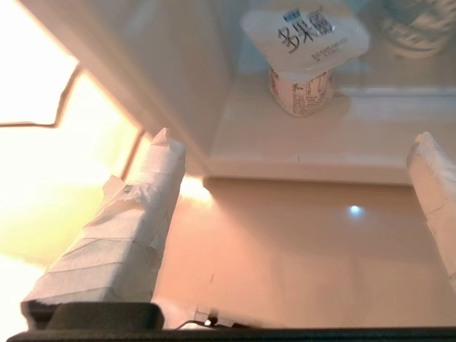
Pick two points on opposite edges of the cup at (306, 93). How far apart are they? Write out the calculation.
Actual size ≈ 4.8 cm
Opposite edges: (270, 92), (332, 95)
Size in the image = √((332 - 270)² + (95 - 92)²) = 62 px
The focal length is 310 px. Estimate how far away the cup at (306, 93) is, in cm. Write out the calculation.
Distance = focal length × actual size / size in the image = 310 × 4.8 / 62 = 24.0 cm
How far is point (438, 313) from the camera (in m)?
0.225
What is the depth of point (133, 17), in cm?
14.7
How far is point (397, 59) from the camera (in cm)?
25.1
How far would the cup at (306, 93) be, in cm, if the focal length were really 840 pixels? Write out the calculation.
Distance = focal length × actual size / size in the image = 840 × 4.8 / 62 = 65.0 cm
